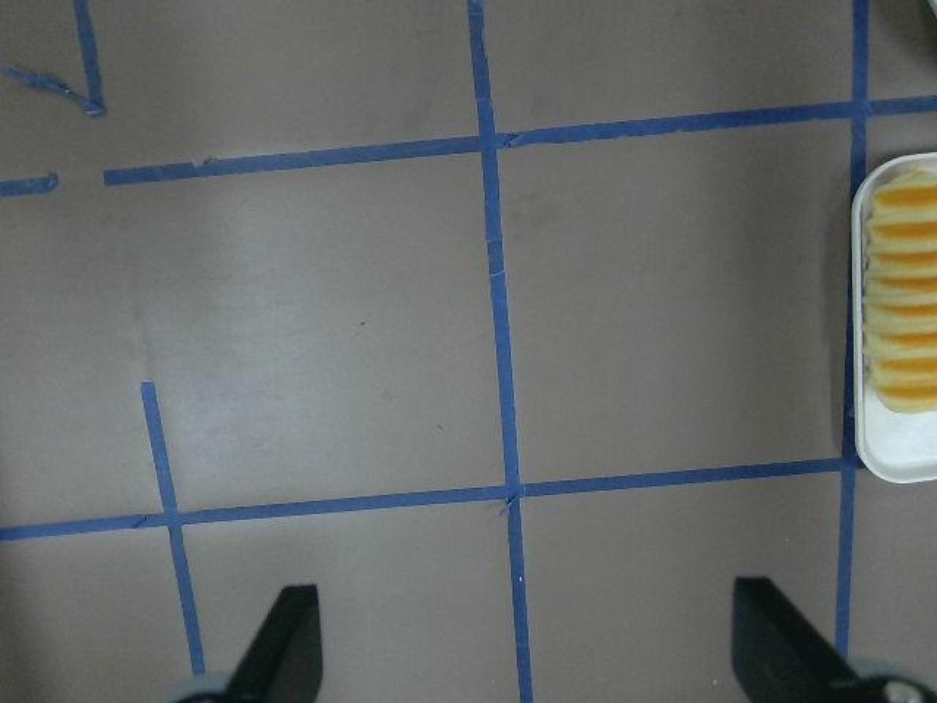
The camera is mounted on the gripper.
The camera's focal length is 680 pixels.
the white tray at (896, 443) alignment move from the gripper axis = 28.5 cm right, 4.1 cm down
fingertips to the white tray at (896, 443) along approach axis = 31.3 cm
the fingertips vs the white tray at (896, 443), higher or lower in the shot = lower
